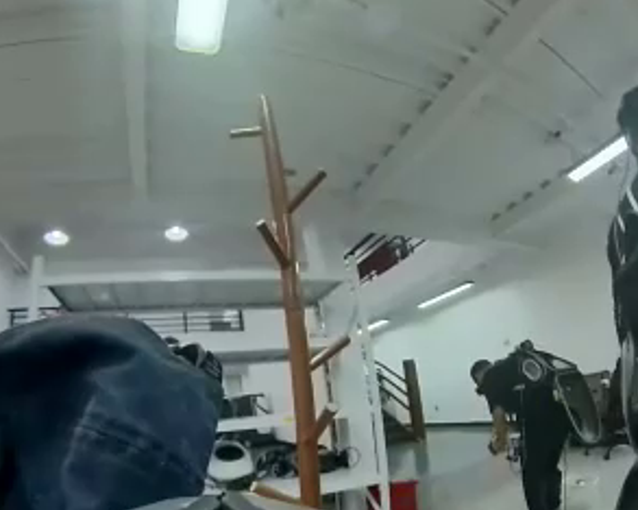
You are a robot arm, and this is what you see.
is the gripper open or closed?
can't tell, its jaws aren't clearly visible

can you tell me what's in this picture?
it's a tilted view of a big white indoor space with a wooden coat rack in front, dark blue fabric on the left, white shelving behind, and a person in dark clothes bending forward on the right.

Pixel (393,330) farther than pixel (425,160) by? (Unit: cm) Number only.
348

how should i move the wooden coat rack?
hold it by the main upright pole rather than the pegs, and keep it upright so it doesn't tip.

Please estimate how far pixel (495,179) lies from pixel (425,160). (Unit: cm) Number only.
94

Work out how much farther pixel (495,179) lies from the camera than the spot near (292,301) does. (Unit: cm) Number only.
286

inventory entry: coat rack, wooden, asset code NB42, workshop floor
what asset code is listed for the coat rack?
the coat rack's asset code is NB42.

